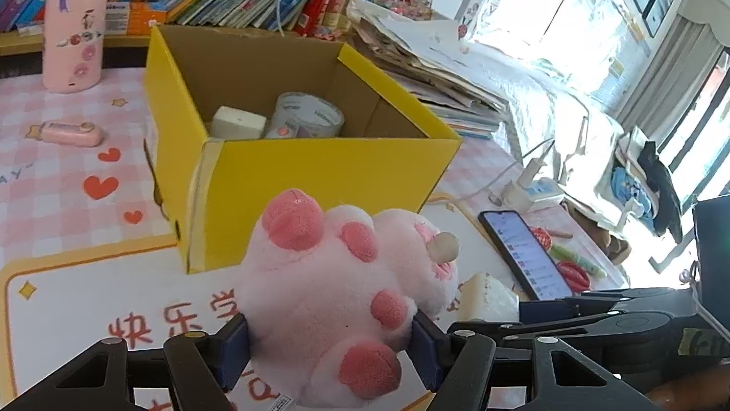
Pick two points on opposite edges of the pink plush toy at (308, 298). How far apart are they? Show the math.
True size ~ 6.3 cm
Edge pixels: (236, 285), (413, 319)
Size in the image = sqrt((413 - 236)**2 + (319 - 285)**2) = 180 px
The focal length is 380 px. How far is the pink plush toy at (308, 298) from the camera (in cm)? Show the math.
Distance = focal length * true size / size in the image = 380 * 6.3 / 180 = 13.3 cm
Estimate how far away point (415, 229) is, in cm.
14.8
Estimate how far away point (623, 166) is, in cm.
223.5
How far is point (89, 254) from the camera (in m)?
0.249
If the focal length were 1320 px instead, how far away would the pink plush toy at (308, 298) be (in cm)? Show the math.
Distance = focal length * true size / size in the image = 1320 * 6.3 / 180 = 46.2 cm
